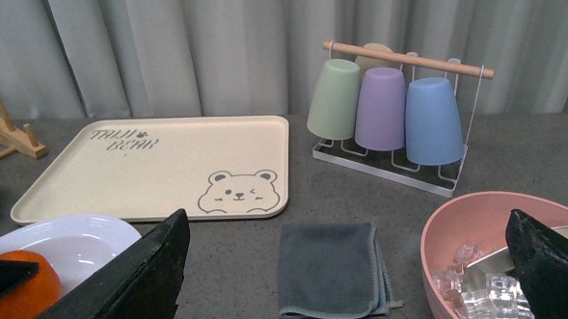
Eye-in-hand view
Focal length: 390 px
**Question:** Is the pink bowl at (474, 217) within 90 centimetres of the gripper's fingertips by straight-line distance?
**Answer:** yes

**Question:** Going sideways, which direction moves the gripper away from the orange at (37, 294): right or left?
**Answer:** right

**Question:** Should the gripper move up or down in the image if it needs to get closer to the orange at (37, 294)?
**Answer:** down

